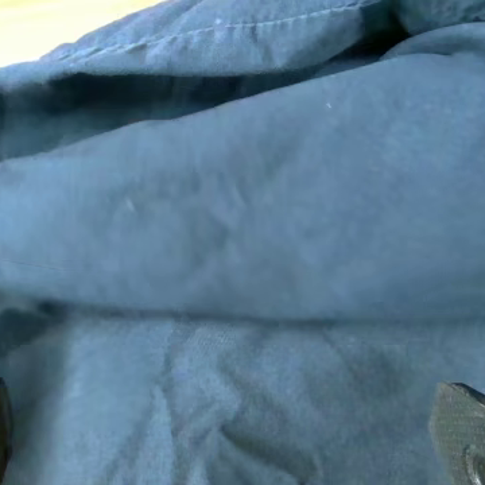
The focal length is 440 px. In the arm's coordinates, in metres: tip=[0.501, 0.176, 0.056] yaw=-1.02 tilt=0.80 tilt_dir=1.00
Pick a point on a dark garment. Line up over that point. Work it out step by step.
Dark garment: at (233, 222)
Spot straight below the gripper: (308, 388)
Gap right in the picture ≈ -0.010 m
Gap up in the picture ≈ 0.050 m
Picture right, in the arm's axes = (cos(yaw), sin(yaw)) = (cos(-1.02), sin(-1.02)) = (0.523, -0.852)
Picture up, in the arm's axes = (-sin(yaw), cos(yaw)) = (0.852, 0.523)
Move = gap right × picture right + gap up × picture up = -0.010 × (0.523, -0.852) + 0.050 × (0.852, 0.523) = (0.037, 0.035) m
Target = tip + move = (0.501, 0.176) + (0.037, 0.035) = (0.538, 0.211) m
Distance to move = √(0.037² + 0.035²) = 0.051 m
Lined up to begin with (within 0.02 m)? 0.051 ≥ 0.02, so no
